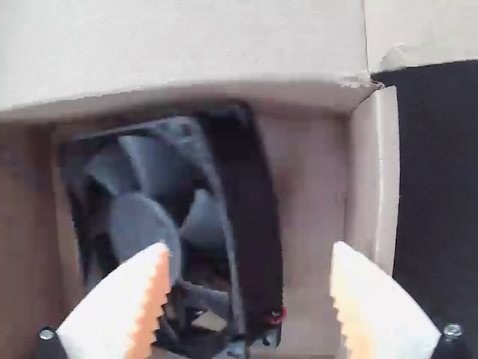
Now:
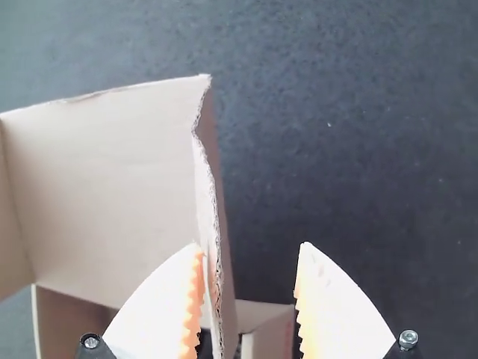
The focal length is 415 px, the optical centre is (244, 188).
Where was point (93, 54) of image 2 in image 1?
out of view
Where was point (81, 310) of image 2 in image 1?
[16, 176]
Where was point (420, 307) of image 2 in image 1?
out of view
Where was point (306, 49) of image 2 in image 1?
out of view
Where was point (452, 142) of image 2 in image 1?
out of view
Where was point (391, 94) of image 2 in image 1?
out of view
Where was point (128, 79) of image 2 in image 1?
out of view
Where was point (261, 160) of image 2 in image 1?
out of view
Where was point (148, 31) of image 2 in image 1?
out of view
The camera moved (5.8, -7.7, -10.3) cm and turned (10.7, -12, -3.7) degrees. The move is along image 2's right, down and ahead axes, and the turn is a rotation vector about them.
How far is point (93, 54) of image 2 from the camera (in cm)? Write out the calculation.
In image 1: out of view, so can't triangulate
Estimated depth ≈ 38.5 cm
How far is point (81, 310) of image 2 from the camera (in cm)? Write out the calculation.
In image 1: (16, 176)
Lens distortion: too large to triangulate
Estimated depth ≈ 30.2 cm
